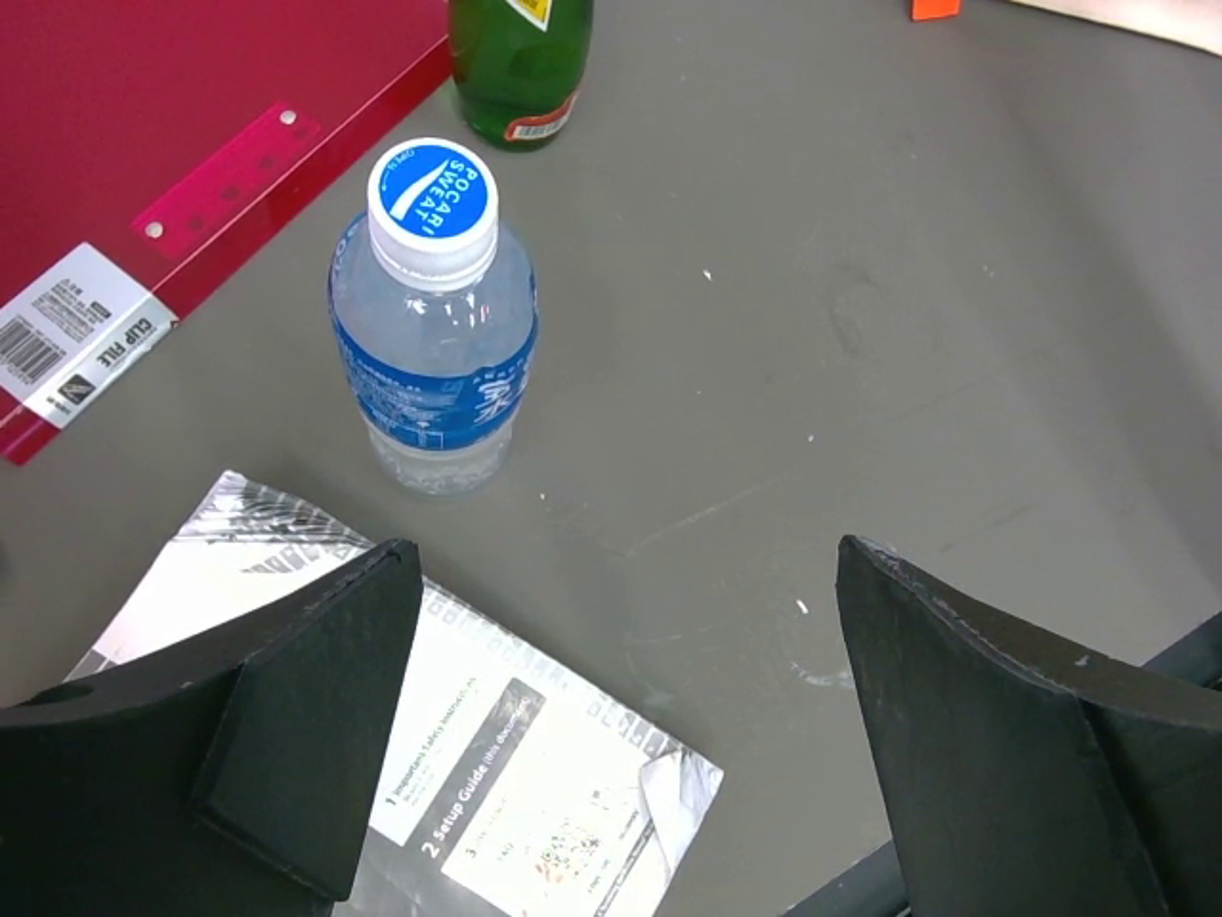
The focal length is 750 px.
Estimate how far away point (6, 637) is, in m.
0.31
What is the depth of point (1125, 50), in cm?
52.3
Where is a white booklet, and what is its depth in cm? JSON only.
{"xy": [531, 801], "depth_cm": 32.0}
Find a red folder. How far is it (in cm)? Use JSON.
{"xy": [172, 128], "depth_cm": 36.2}
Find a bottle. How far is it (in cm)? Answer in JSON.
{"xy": [430, 287], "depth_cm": 18.2}
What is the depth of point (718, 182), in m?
0.43
